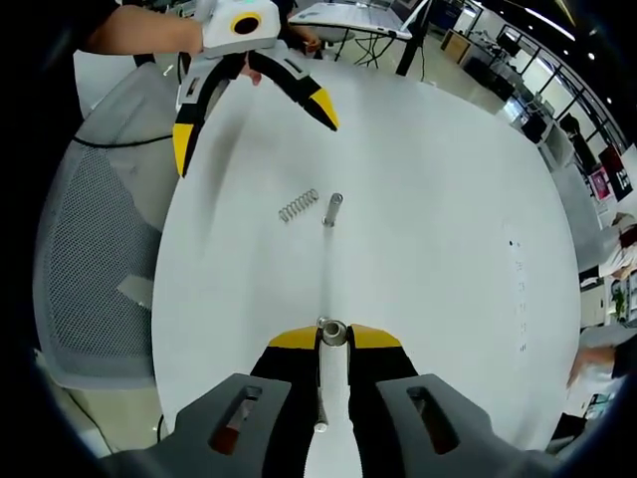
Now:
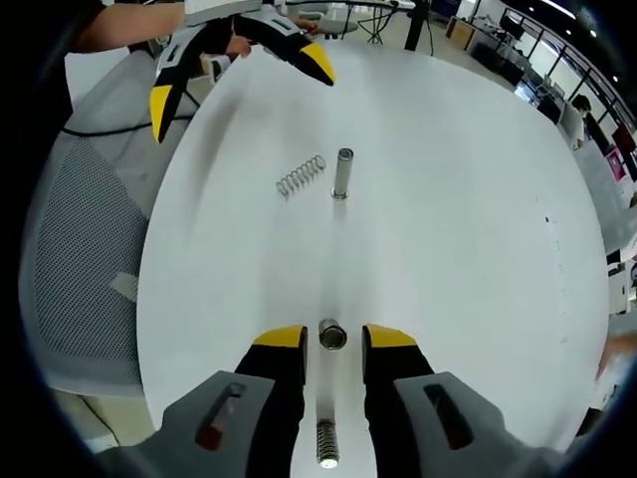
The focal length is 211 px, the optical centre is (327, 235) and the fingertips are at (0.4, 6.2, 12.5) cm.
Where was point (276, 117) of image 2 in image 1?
[277, 147]
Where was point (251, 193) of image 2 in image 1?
[256, 218]
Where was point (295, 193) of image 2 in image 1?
[294, 219]
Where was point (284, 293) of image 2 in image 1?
[282, 301]
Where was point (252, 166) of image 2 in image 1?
[257, 194]
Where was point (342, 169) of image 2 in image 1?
[333, 208]
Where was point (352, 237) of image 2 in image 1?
[338, 257]
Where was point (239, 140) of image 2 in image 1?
[244, 168]
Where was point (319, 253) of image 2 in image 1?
[311, 269]
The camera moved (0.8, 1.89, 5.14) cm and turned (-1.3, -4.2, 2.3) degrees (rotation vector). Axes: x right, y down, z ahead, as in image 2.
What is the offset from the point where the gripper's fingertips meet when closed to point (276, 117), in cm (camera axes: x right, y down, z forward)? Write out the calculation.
In image 1: (277, 147)
Lens distortion: too large to triangulate
Depth by eye ≈ 24.0 cm
Right of the camera ≈ -6.7 cm
Down from the camera ≈ -15.5 cm
From the fingertips = (right, down, depth) - fingertips = (-6.7, -15.5, 24.0) - (0.4, 6.2, 12.5) = (-7.1, -21.7, 11.5) cm
Between the fingers? no
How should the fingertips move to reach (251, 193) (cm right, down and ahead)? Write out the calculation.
In image 1: (256, 218)
Lens distortion: too large to triangulate
Depth by eye ≈ 19.9 cm
Right of the camera ≈ -7.6 cm
Down from the camera ≈ -4.2 cm
From the fingertips = (right, down, depth) - fingertips = (-7.6, -4.2, 19.9) - (0.4, 6.2, 12.5) = (-8.0, -10.4, 7.4) cm
Between the fingers? no
